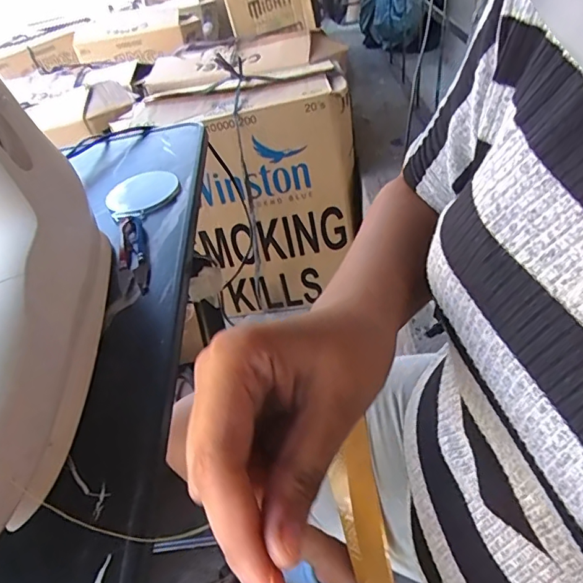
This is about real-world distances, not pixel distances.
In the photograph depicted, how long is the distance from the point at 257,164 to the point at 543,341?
37.84 inches

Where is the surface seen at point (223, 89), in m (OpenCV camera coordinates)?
(-0.152, -0.453, 1.085)

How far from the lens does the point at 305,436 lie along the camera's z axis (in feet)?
0.56

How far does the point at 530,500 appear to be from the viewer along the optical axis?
23.0 centimetres

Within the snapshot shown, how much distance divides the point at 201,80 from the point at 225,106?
24.7cm

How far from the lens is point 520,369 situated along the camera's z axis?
19.5cm

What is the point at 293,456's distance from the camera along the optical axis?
0.547 feet

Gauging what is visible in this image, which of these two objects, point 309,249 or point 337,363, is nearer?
point 337,363

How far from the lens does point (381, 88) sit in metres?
1.56

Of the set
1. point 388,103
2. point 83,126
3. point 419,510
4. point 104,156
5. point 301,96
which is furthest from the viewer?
point 388,103

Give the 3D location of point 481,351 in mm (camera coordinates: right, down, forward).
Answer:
(85, 27, 217)

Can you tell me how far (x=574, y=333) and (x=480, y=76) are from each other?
150 millimetres

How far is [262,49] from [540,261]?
1.22 meters

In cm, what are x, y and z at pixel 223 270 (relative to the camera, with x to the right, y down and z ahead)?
(-17.9, -5.6, 127.1)

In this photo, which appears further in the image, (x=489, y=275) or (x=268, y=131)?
(x=268, y=131)

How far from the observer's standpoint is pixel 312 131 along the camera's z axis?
1.05 meters

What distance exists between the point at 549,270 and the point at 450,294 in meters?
0.05

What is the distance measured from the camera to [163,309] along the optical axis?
361 mm

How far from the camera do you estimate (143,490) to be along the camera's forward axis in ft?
0.84

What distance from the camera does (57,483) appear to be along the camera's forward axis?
0.872ft

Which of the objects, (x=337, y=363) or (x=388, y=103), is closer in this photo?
(x=337, y=363)

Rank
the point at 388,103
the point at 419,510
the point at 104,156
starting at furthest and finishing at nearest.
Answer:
the point at 388,103, the point at 104,156, the point at 419,510

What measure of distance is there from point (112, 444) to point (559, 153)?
27.1cm
